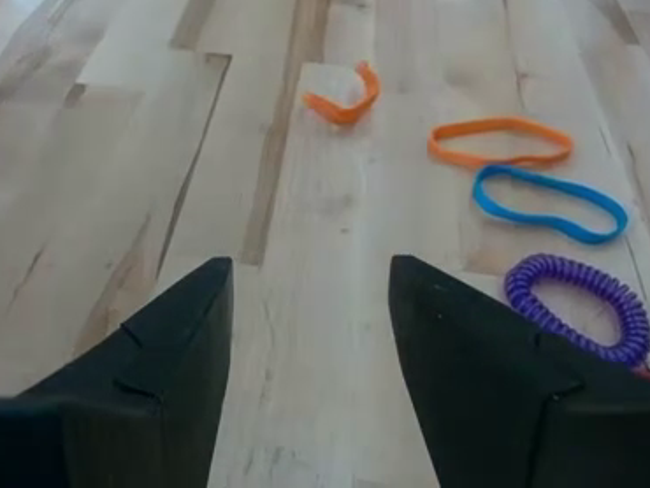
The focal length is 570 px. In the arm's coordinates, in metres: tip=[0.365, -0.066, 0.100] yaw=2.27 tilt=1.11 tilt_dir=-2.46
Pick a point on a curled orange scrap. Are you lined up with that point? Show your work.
Curled orange scrap: at (345, 114)
Going straight down, the gripper lands at: (283, 468)
Offset right in the image ≈ 0.038 m
Offset up in the image ≈ 0.185 m
Image right, in the arm's axes = (cos(yaw), sin(yaw)) = (cos(2.27), sin(2.27)) = (-0.644, 0.765)
Image up, in the arm's axes = (-sin(yaw), cos(yaw)) = (-0.765, -0.644)
Move = offset right × image right + offset up × image up = 0.038 × (-0.644, 0.765) + 0.185 × (-0.765, -0.644) = (-0.166, -0.090) m
Goal = tip + move = (0.365, -0.066) + (-0.166, -0.090) = (0.199, -0.156) m
Length of the move = √((-0.166)² + (-0.090)²) = 0.189 m
Lined up (within 0.02 m)? 0.189 ≥ 0.02, so no
